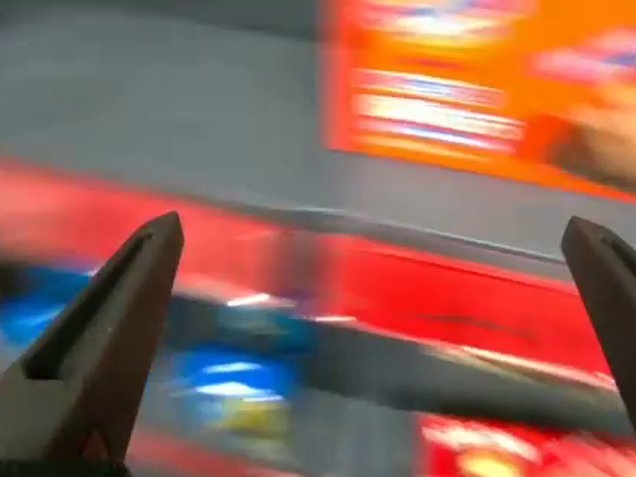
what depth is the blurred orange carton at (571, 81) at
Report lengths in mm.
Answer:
The depth is 180 millimetres.
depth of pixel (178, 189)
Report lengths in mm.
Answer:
It's roughly 224 millimetres from the lens.
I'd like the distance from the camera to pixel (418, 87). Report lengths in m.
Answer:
Its depth is about 0.201 metres.
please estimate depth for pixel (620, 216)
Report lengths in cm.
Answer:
Pixel (620, 216) sits about 20.2 centimetres away.
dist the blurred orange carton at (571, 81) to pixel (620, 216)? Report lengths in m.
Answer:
0.063 metres or so.
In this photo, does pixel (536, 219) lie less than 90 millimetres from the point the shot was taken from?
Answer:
No
